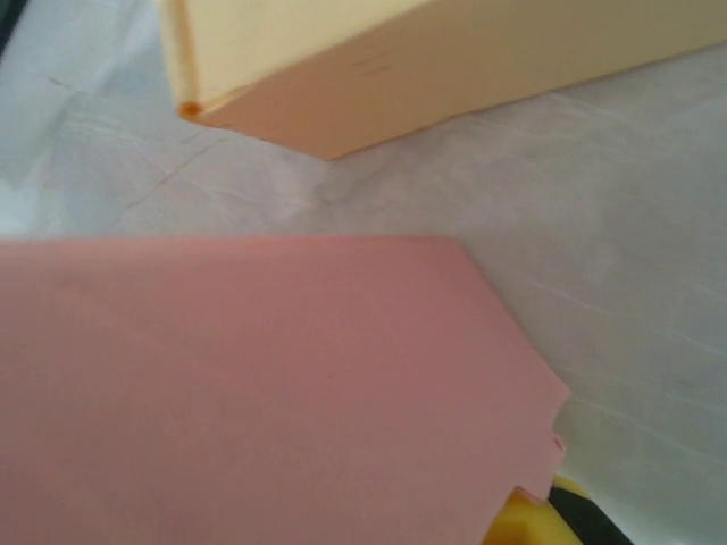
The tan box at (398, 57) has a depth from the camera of 0.07 m.
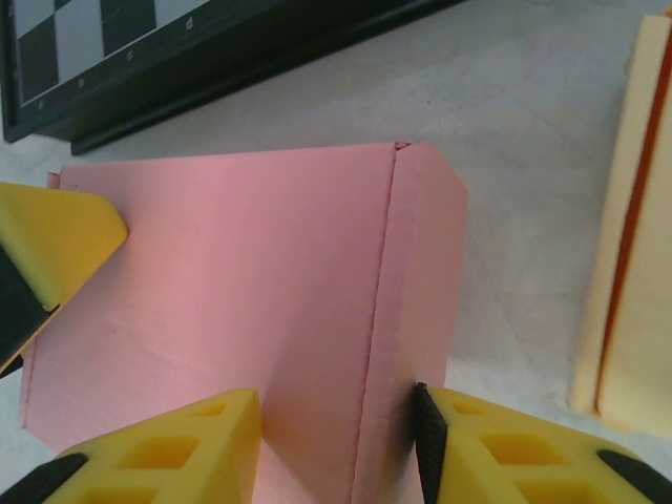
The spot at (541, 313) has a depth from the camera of 0.15 m.
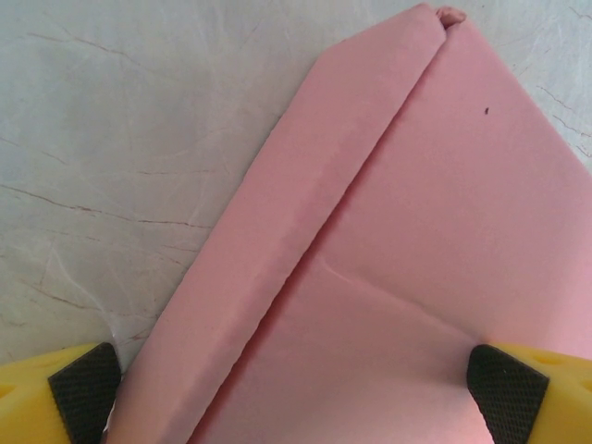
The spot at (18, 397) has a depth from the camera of 0.06 m.
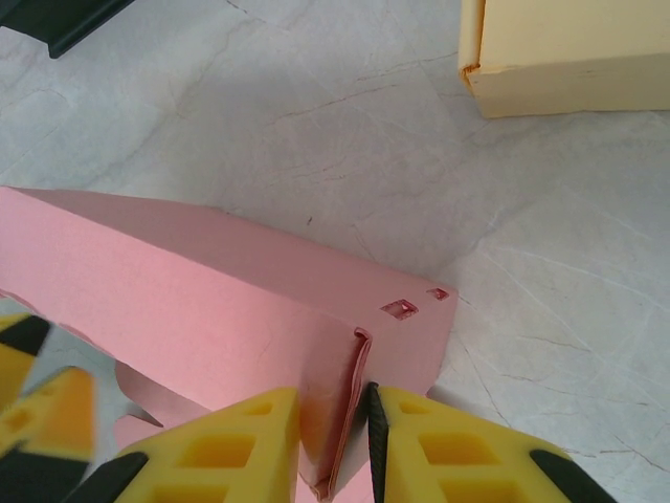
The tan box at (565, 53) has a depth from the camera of 0.11 m.
